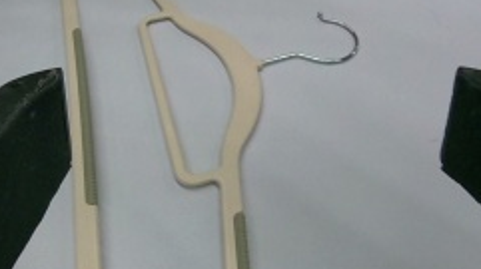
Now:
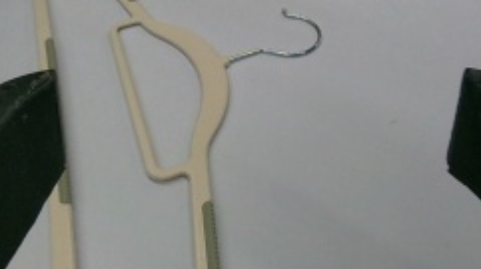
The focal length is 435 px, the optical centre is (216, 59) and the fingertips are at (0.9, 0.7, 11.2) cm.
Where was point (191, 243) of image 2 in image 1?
[221, 255]
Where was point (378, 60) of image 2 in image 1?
[417, 73]
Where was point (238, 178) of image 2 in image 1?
[271, 189]
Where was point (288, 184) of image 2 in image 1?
[322, 199]
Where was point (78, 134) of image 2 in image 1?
[106, 132]
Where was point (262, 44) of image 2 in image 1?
[297, 49]
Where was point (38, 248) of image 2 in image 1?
[63, 249]
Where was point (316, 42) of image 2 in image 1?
[353, 50]
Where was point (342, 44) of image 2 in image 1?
[378, 53]
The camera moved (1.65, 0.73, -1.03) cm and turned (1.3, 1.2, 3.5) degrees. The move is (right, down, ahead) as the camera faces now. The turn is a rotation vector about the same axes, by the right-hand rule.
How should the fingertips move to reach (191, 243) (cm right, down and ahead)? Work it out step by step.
In image 1: (221, 255)
Lens distortion: small
Corrected for the turn = (221, 255) rotated by (-1.3, -1.2, -3.5) degrees = (224, 267)
Parallax in x = 224 - 191 = 33 px
Pixels from centre = 224 - 216 = 8 px
Depth = (focal length * move right - pixels from centre * move ahead) / parallax = (435 * 1.65 - 8 * (-1.03)) / 33 = (717.75 - (-8.24)) / 33 = 725.99 / 33 = 22.0 cm
Right of the camera = (x - centre x) * depth / focal length = (191 - 216) * 22.0 / 435 = -1.3 cm
Down from the camera = (y - centre y) * depth / focal length = (243 - 59) * 22.0 / 435 = 9.3 cm
From the fingertips = (right, down, depth) - fingertips = (-1.3, 9.3, 22.0) - (0.9, 0.7, 11.2) = (-2.2, 8.6, 10.8) cm
Between the fingers? no
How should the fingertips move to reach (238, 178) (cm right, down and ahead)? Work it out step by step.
In image 1: (271, 189)
Lens distortion: small
Corrected for the turn = (271, 189) rotated by (-1.3, -1.2, -3.5) degrees = (270, 196)
Parallax in x = 270 - 238 = 32 px
Pixels from centre = 270 - 216 = 54 px
Depth = (focal length * move right - pixels from centre * move ahead) / parallax = (435 * 1.65 - 54 * (-1.03)) / 32 = (717.75 - (-55.62)) / 32 = 773.37 / 32 = 24.2 cm
Right of the camera = (x - centre x) * depth / focal length = (238 - 216) * 24.2 / 435 = 1.2 cm
Down from the camera = (y - centre y) * depth / focal length = (178 - 59) * 24.2 / 435 = 6.6 cm
From the fingertips = (right, down, depth) - fingertips = (1.2, 6.6, 24.2) - (0.9, 0.7, 11.2) = (0.3, 5.9, 13.0) cm
Between the fingers? no
